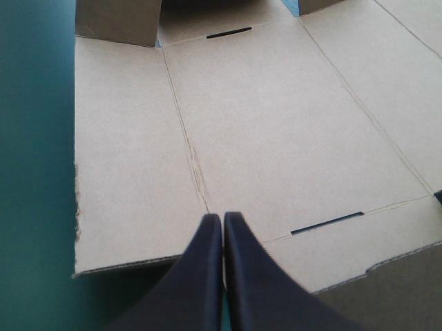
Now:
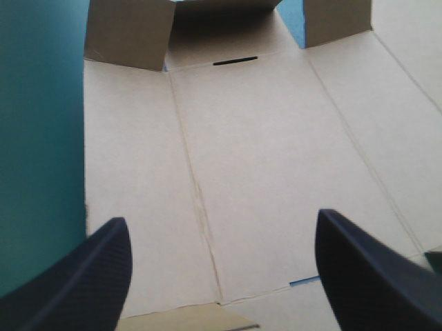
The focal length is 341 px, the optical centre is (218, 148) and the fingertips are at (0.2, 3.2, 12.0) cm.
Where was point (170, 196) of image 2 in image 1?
[164, 158]
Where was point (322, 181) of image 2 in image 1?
[322, 135]
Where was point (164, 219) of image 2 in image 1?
[158, 178]
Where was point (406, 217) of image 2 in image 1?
[412, 161]
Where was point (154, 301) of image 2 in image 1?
[146, 252]
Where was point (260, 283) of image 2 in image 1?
[259, 234]
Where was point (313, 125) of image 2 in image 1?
[310, 85]
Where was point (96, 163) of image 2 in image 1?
[86, 127]
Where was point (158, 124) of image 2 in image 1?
[151, 93]
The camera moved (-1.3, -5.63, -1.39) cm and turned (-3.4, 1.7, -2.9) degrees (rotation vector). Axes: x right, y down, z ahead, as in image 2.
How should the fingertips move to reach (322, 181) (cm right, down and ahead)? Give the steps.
In image 1: (322, 135)
Lens distortion: small
Corrected for the turn = (322, 135) rotated by (3.4, -1.7, 2.9) degrees = (312, 120)
Parallax in y = 120 - 181 = -61 px
Pixels from centre = 120 - 148 = -28 px
Depth = (focal length * move down - pixels from centre * move ahead) / parallax = (341 * (-5.63) - (-28) * (-1.39)) / (-61) = (-1919.83 - 38.92) / (-61) = -1958.75 / (-61) = 32.1 cm
Right of the camera = (x - centre x) * depth / focal length = (322 - 218) * 32.1 / 341 = 9.8 cm
Down from the camera = (y - centre y) * depth / focal length = (181 - 148) * 32.1 / 341 = 3.1 cm
From the fingertips = (right, down, depth) - fingertips = (9.8, 3.1, 32.1) - (0.2, 3.2, 12.0) = (9.6, -0.1, 20.1) cm
Between the fingers? no
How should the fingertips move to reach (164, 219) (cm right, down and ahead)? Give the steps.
In image 1: (158, 178)
Lens distortion: small
Corrected for the turn = (158, 178) rotated by (3.4, -1.7, 2.9) degrees = (147, 154)
Parallax in y = 154 - 219 = -65 px
Pixels from centre = 154 - 148 = 6 px
Depth = (focal length * move down - pixels from centre * move ahead) / parallax = (341 * (-5.63) - 6 * (-1.39)) / (-65) = (-1919.83 - (-8.34)) / (-65) = -1911.49 / (-65) = 29.4 cm
Right of the camera = (x - centre x) * depth / focal length = (164 - 218) * 29.4 / 341 = -4.7 cm
Down from the camera = (y - centre y) * depth / focal length = (219 - 148) * 29.4 / 341 = 6.1 cm
From the fingertips = (right, down, depth) - fingertips = (-4.7, 6.1, 29.4) - (0.2, 3.2, 12.0) = (-4.9, 2.9, 17.4) cm
Between the fingers? no
